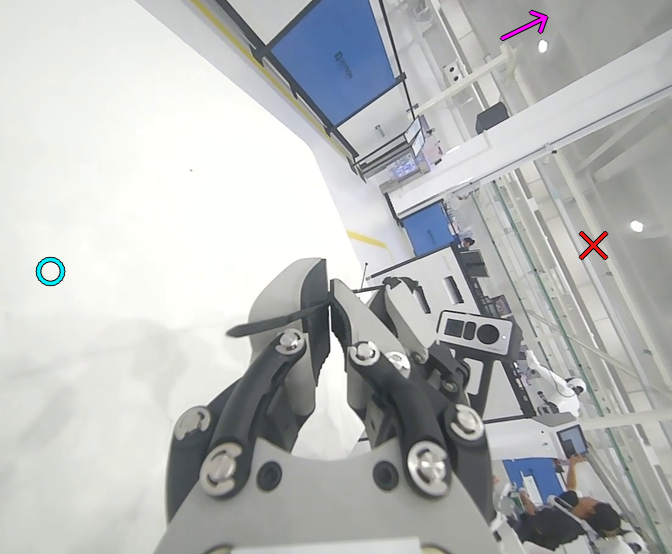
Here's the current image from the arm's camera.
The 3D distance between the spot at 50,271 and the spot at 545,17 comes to 567 centimetres.
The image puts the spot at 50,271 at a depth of 15 centimetres.
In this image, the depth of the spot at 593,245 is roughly 425 centimetres.
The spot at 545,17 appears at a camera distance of 362 centimetres.
